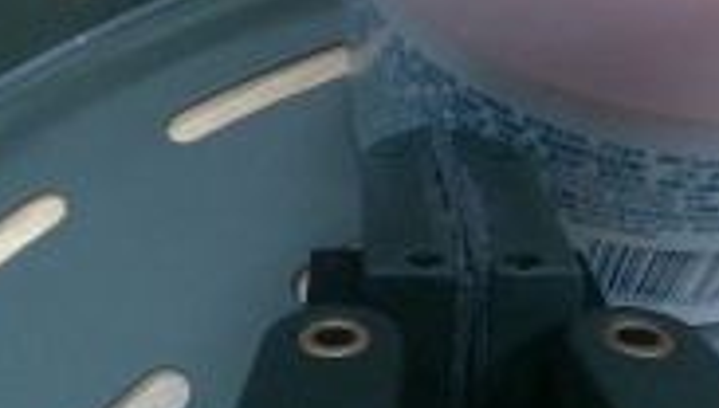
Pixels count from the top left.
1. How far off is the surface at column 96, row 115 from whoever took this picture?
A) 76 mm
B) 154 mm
B
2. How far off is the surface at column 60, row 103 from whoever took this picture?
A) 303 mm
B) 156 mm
B
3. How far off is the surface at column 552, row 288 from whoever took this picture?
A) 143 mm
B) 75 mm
B
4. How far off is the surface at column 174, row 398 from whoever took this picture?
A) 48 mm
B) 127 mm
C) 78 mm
B
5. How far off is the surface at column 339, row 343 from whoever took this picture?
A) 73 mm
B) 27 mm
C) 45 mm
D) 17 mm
A
